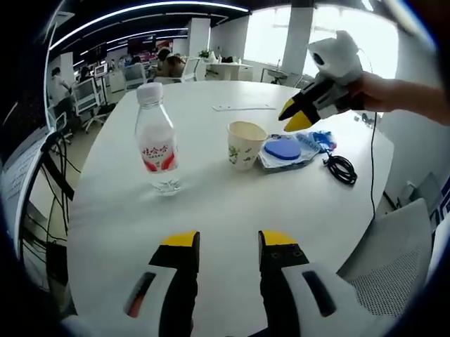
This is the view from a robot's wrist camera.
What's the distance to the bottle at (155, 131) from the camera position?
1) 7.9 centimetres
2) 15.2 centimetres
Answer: 2
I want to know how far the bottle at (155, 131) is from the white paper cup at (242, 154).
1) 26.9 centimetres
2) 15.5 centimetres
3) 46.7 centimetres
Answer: 2
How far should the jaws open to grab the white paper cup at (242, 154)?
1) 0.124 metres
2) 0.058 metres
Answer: 2
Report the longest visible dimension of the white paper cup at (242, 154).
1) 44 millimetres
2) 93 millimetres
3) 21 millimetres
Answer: 2
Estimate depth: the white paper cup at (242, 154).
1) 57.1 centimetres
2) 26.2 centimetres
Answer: 2
